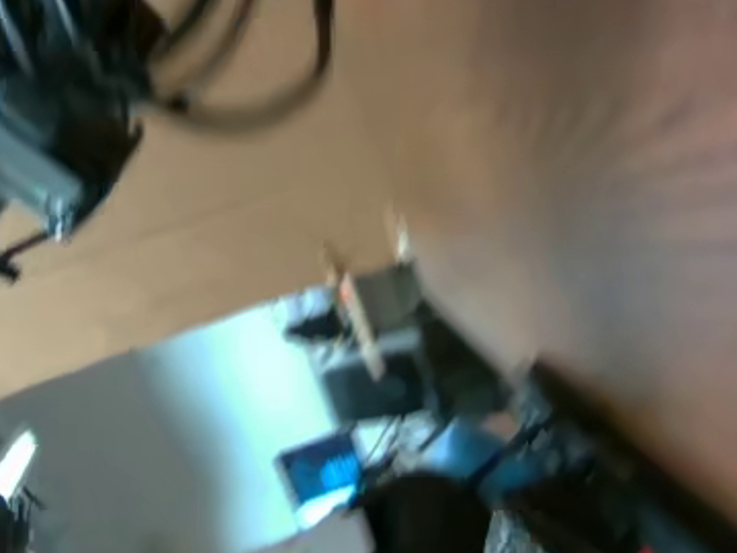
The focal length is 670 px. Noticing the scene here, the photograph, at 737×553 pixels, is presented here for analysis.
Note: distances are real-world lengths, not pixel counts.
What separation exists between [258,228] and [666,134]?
680 mm

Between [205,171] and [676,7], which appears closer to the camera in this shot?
[676,7]

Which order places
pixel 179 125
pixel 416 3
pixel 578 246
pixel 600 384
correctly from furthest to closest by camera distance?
pixel 179 125, pixel 416 3, pixel 600 384, pixel 578 246

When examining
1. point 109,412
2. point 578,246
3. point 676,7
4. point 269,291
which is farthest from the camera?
point 109,412

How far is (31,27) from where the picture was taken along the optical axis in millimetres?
178

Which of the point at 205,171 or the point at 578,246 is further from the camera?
the point at 205,171

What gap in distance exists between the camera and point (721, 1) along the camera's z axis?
0.23 metres

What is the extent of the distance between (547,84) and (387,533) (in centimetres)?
25.4

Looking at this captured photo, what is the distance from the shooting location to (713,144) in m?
0.26

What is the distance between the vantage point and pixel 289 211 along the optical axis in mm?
913

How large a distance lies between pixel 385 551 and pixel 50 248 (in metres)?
0.69

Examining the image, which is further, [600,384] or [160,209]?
[160,209]

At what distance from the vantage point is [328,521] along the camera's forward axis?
38.8 cm

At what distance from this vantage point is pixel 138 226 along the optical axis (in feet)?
2.87

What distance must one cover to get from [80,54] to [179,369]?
3918 mm

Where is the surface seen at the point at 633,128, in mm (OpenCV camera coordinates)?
(112, -64, 307)

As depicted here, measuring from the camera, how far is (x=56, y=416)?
3820 millimetres

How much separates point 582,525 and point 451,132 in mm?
308

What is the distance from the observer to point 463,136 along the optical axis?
531 mm

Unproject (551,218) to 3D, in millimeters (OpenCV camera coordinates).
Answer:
(109, -35, 427)

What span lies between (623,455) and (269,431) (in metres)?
3.81

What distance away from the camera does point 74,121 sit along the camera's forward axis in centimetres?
20.2

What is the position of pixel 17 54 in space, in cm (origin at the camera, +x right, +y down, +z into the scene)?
(-10.1, -6.4, 17.8)
